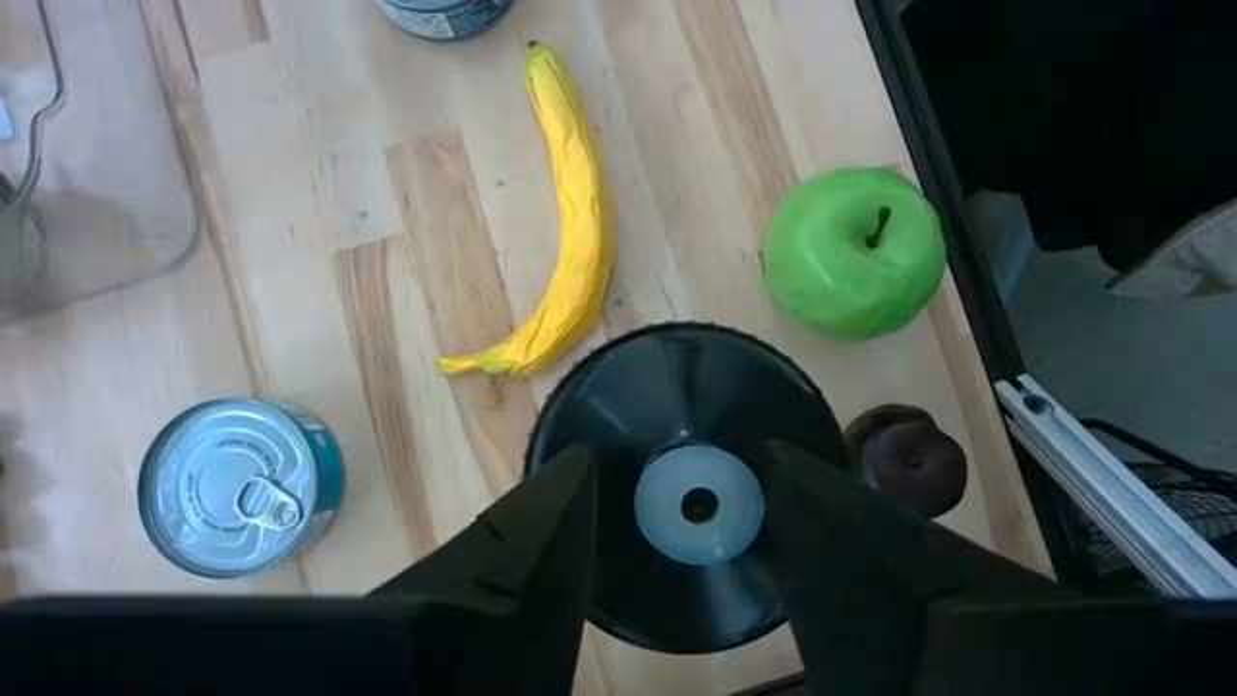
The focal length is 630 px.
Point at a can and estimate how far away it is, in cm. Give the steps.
Location: (242, 464)
Endpoints: (241, 399), (241, 575)
Span in the image = 575 − 399 = 176 px
Actual span ≈ 8.2 cm
Depth = focal length × actual span / span in the image = 630 × 8.2 / 176 = 29.4 cm
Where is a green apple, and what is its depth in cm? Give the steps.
Location: (853, 242)
Endpoints: (766, 254), (944, 254)
Span in the image = 944 − 766 = 178 px
Actual span ≈ 7.5 cm
Depth = focal length × actual span / span in the image = 630 × 7.5 / 178 = 26.5 cm
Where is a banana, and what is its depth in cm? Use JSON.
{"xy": [561, 321], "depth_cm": 29.8}
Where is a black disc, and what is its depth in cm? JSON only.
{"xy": [685, 383], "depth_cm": 11.1}
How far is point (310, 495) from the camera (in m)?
0.29
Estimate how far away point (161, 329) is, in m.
0.33
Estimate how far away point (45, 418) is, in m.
0.33
